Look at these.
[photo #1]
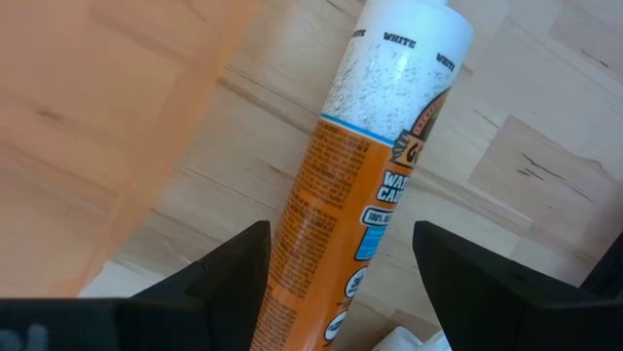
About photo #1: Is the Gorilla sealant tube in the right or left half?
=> right
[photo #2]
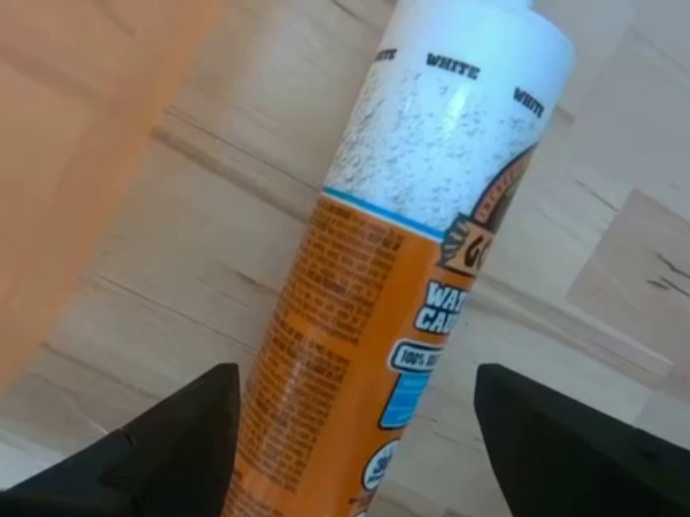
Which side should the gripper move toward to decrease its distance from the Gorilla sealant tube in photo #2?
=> right
